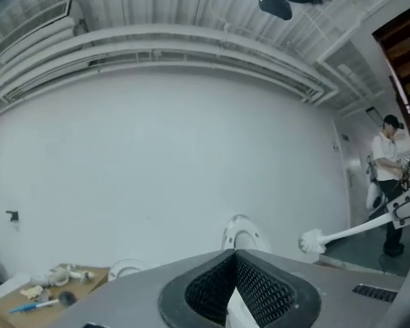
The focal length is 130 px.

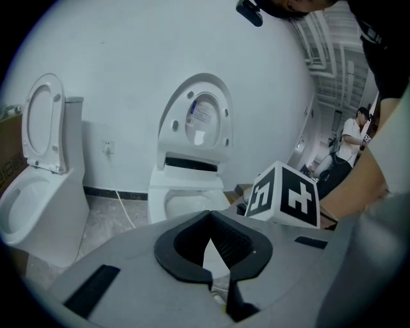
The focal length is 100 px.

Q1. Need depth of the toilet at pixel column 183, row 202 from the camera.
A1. 0.55 m

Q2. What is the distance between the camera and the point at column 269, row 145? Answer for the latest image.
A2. 1.10 m

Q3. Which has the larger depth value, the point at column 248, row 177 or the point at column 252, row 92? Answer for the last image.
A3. the point at column 248, row 177

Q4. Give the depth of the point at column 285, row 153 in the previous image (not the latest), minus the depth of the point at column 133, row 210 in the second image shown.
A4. 0.74 m

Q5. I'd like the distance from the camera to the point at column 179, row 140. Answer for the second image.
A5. 0.42 m

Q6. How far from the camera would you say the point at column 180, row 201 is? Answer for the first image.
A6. 1.08 m

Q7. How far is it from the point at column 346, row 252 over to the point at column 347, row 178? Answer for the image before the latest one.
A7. 1.23 m

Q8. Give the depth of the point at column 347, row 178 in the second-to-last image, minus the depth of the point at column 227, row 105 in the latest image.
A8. 0.91 m

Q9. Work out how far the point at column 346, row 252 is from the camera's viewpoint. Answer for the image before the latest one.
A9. 0.88 m

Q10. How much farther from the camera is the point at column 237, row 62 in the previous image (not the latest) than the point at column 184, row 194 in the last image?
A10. 0.82 m

